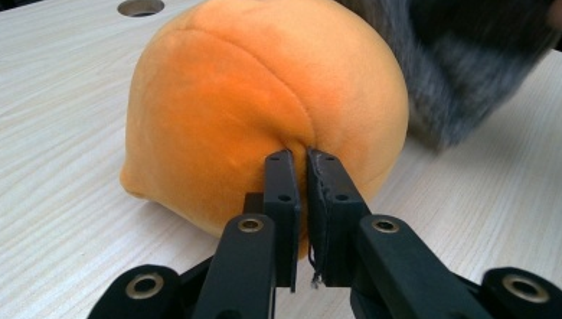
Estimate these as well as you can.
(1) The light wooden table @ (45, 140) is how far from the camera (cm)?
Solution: I'd estimate 20.2 cm.
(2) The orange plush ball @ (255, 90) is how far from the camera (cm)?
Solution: I'd estimate 9.3 cm.
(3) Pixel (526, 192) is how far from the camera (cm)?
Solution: I'd estimate 20.3 cm.
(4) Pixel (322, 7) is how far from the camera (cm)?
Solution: I'd estimate 10.1 cm.
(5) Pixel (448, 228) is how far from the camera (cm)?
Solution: I'd estimate 18.1 cm.
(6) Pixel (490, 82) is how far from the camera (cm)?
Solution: I'd estimate 18.4 cm.
